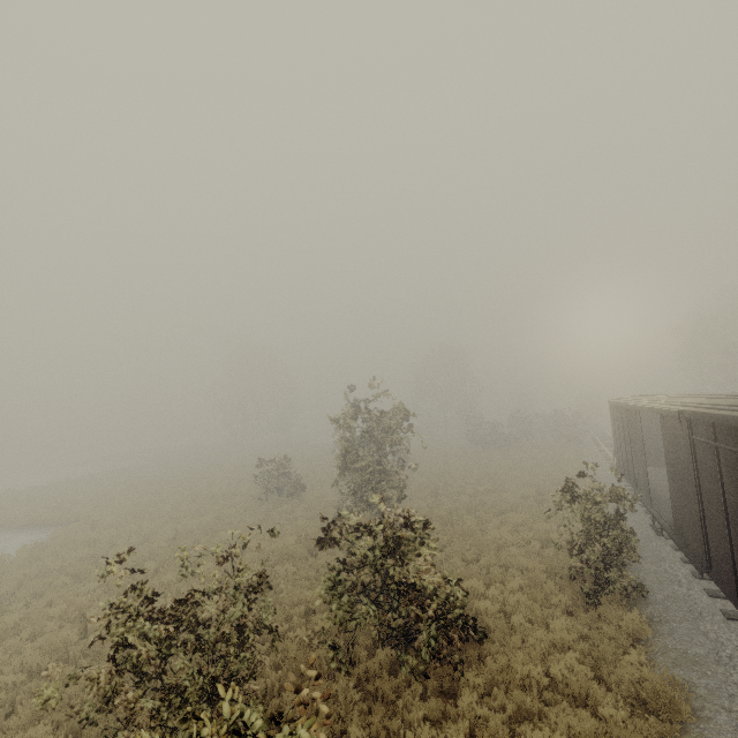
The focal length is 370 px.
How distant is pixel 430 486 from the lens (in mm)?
23312

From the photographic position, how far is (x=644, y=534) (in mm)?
13867

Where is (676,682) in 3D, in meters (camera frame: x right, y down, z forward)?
(5.30, 5.40, 6.36)

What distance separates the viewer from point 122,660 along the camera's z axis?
4.93 metres

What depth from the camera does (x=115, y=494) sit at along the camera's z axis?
92.7ft

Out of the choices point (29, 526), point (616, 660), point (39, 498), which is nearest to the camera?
point (616, 660)

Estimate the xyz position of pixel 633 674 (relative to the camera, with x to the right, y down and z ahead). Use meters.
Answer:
(5.37, 6.19, 7.48)

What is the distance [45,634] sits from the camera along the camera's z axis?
9.73m

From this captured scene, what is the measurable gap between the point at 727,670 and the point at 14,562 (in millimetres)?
23542

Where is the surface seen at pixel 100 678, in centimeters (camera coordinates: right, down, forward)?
(-327, 378, 450)

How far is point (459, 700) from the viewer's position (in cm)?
681

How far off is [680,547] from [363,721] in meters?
8.70

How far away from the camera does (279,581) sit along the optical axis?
1249cm

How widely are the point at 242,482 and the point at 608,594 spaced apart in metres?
26.3

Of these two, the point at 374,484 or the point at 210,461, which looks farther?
the point at 210,461

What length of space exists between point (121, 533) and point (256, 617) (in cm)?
1668

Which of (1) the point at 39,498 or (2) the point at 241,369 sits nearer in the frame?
(1) the point at 39,498

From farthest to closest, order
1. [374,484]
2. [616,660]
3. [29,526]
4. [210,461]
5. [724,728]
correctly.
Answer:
[210,461]
[29,526]
[374,484]
[616,660]
[724,728]

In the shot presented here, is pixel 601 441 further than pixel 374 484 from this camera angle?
Yes

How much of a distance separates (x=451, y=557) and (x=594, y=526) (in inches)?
200

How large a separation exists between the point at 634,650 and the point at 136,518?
2288cm
